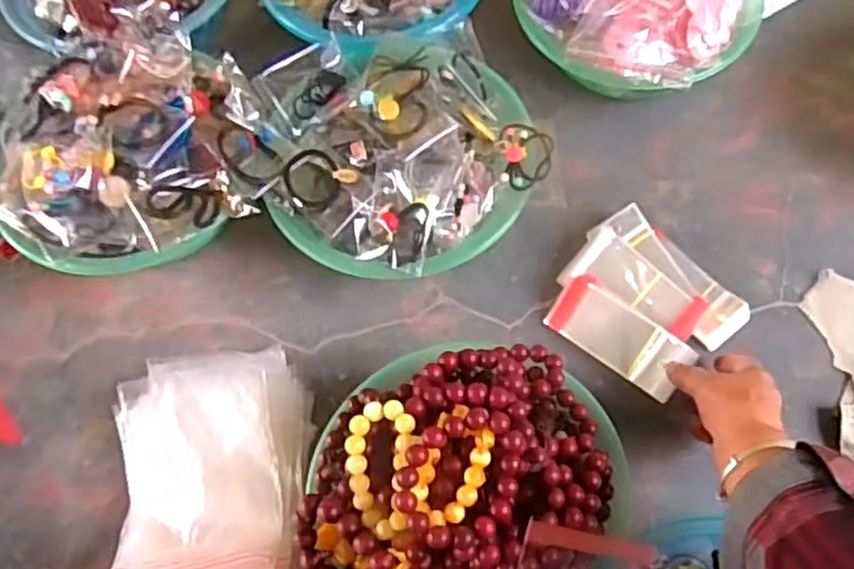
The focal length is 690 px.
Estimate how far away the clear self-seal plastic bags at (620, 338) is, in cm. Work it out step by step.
Endpoints: (550, 306), (674, 390)
Actual span ≈ 13.2 cm
Apparent span = √((674 - 550)² + (390 - 306)²) = 150 px
Depth = focal length · actual span / apparent span = 690 · 13.2 / 150 = 60.7 cm
